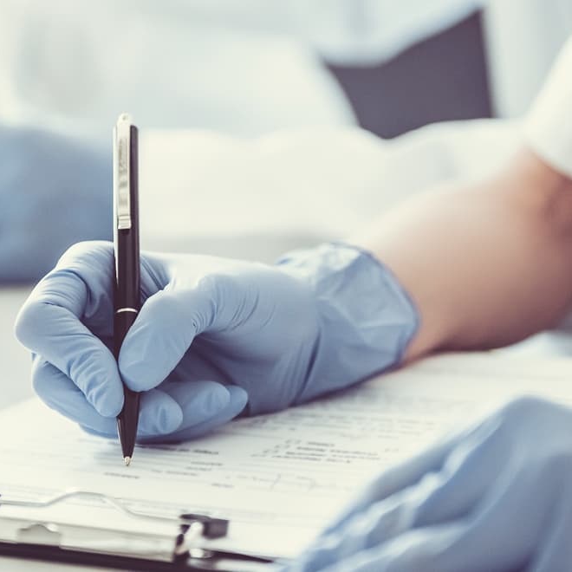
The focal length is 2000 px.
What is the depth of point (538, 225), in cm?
108.0
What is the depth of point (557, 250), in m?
1.083
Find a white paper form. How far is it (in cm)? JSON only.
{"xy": [258, 448], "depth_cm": 74.5}
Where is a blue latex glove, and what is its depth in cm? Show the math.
Position in the image: (210, 335)
Edge pixels: (32, 351), (416, 316)
Span in pixels = √((416 − 32)² + (351 − 316)²) = 386 px
Real span ≈ 15.4 cm
Distance from the camera = focal length × real span ÷ span in pixels = 2000 × 15.4 ÷ 386 = 79.8 cm
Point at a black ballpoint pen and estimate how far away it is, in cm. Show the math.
Position in the image: (127, 267)
Edge pixels: (124, 114), (127, 464)
Span in pixels = √((127 − 124)² + (464 − 114)²) = 350 px
Real span ≈ 12.7 cm
Distance from the camera = focal length × real span ÷ span in pixels = 2000 × 12.7 ÷ 350 = 72.6 cm
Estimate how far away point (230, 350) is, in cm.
80.8
